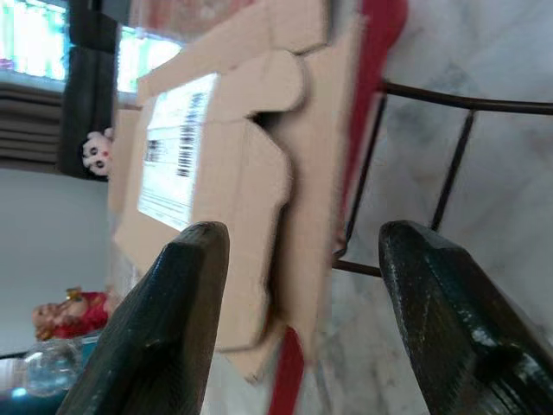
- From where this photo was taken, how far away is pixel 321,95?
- 12.8 centimetres.
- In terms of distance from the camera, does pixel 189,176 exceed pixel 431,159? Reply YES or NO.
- NO.
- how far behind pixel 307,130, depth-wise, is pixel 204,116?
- 5.5 centimetres.
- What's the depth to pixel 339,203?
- 11.9 centimetres.
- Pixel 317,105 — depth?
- 13.0 centimetres.
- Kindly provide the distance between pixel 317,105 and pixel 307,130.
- 1.0 centimetres.
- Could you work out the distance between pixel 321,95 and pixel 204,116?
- 8.1 centimetres.
